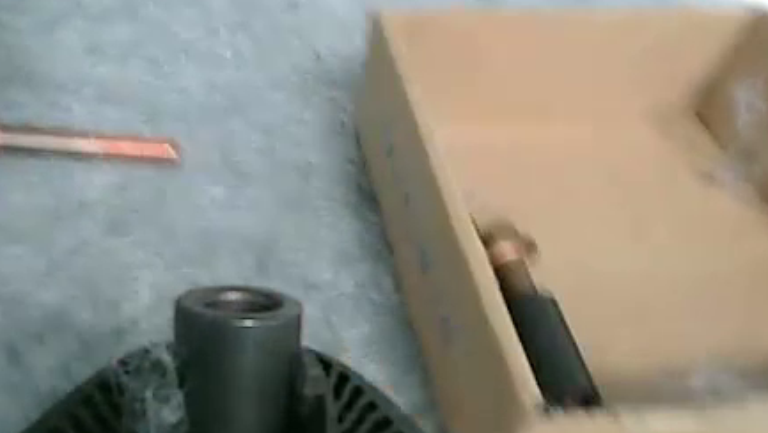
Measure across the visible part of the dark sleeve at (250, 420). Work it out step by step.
True size: about 1.6 cm
Opposite edges: (184, 420), (296, 421)
Size in the image = sqrt((296 - 184)^2 + (421 - 420)^2) = 112 px
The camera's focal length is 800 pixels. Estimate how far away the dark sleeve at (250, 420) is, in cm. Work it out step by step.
Distance = focal length * true size / size in the image = 800 * 1.6 / 112 = 11.4 cm
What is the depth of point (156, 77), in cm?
32.3
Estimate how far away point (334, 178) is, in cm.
29.1
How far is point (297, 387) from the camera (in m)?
0.116
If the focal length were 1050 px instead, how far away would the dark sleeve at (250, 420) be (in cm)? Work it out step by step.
Distance = focal length * true size / size in the image = 1050 * 1.6 / 112 = 15.0 cm
